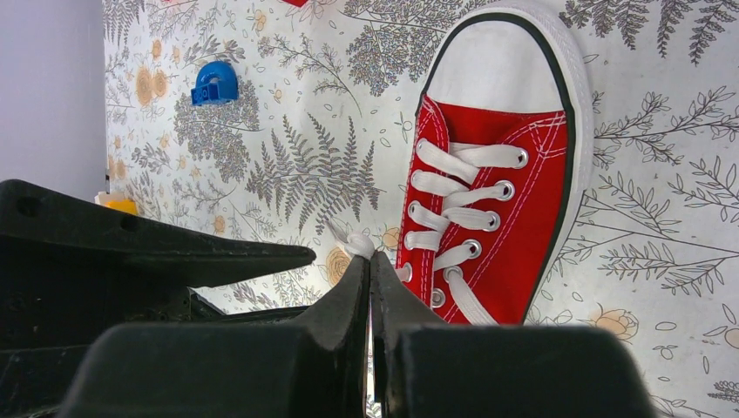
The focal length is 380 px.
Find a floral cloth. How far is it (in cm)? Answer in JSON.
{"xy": [240, 170], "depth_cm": 36.7}
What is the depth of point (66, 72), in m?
0.559
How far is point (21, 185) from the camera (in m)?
0.133
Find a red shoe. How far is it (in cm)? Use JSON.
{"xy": [498, 173], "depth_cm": 17.7}
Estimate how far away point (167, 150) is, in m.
0.446
